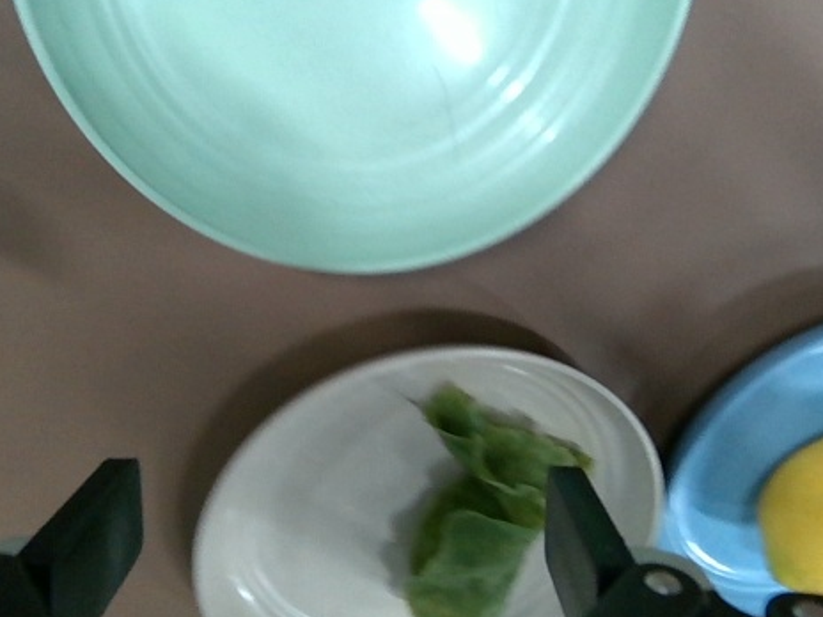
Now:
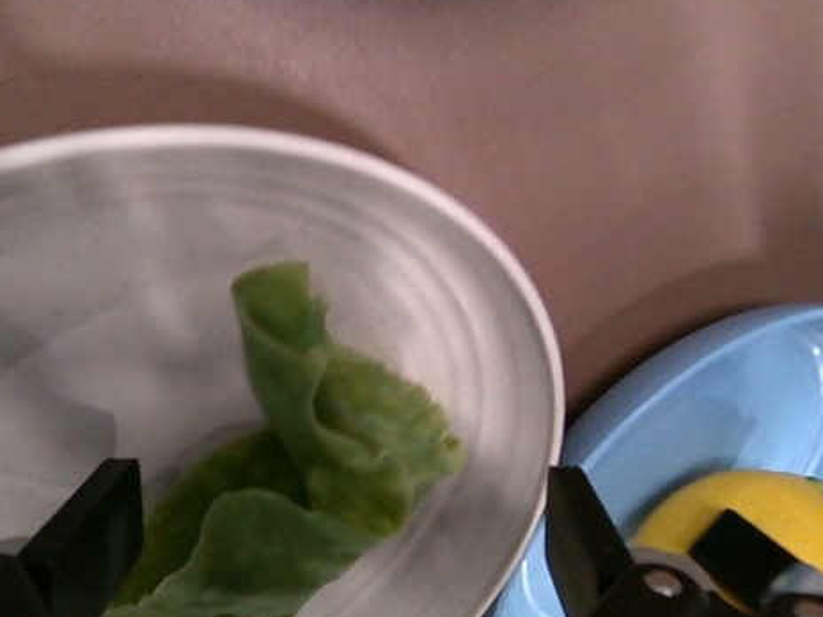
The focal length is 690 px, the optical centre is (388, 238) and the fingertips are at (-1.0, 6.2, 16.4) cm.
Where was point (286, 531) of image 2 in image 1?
[486, 530]
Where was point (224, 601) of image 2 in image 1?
[468, 570]
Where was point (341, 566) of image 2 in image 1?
[524, 545]
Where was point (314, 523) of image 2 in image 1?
[499, 526]
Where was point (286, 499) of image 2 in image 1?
[481, 514]
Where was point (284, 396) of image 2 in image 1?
[469, 459]
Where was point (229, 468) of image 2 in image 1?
[453, 498]
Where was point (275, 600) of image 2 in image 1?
[494, 567]
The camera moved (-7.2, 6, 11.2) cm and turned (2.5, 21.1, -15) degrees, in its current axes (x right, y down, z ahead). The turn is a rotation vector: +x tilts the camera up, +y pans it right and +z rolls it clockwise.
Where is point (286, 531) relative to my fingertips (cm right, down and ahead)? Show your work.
In image 1: (486, 530)
Lens distortion: small
With the camera's turn undone = (486, 530) rotated by (-2.5, -21.1, 15) degrees = (142, 560)
Parallax in x = 142 - 286 = -144 px
Pixels from centre = 142 - 388 = -246 px
Depth = (focal length · move right - pixels from centre · move ahead) / parallax = (690 · (-7.2) - (-246) · 11.2) / (-144) = (-4968 - (-2755.2)) / (-144) = -2212.8 / (-144) = 15.4 cm
Right of the camera = (x - centre x) · depth / focal length = (286 - 388) · 15.4 / 690 = -2.3 cm
Down from the camera = (y - centre y) · depth / focal length = (531 - 238) · 15.4 / 690 = 6.5 cm
Offset = (right, down, depth) - fingertips = (-2.3, 6.5, 15.4) - (-1.0, 6.2, 16.4) = (-1.3, 0.3, -1.0) cm
Between the fingers? yes
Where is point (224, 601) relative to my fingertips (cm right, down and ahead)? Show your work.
In image 1: (468, 570)
Lens distortion: small
With the camera's turn undone = (468, 570) rotated by (-2.5, -21.1, 15) degrees = (110, 601)
Parallax in x = 110 - 224 = -114 px
Pixels from centre = 110 - 388 = -278 px
Depth = (focal length · move right - pixels from centre · move ahead) / parallax = (690 · (-7.2) - (-278) · 11.2) / (-114) = (-4968 - (-3113.6)) / (-114) = -1854.4 / (-114) = 16.3 cm
Right of the camera = (x - centre x) · depth / focal length = (224 - 388) · 16.3 / 690 = -3.9 cm
Down from the camera = (y - centre y) · depth / focal length = (601 - 238) · 16.3 / 690 = 8.6 cm
Offset = (right, down, depth) - fingertips = (-3.9, 8.6, 16.3) - (-1.0, 6.2, 16.4) = (-2.9, 2.4, -0.1) cm
Between the fingers? no
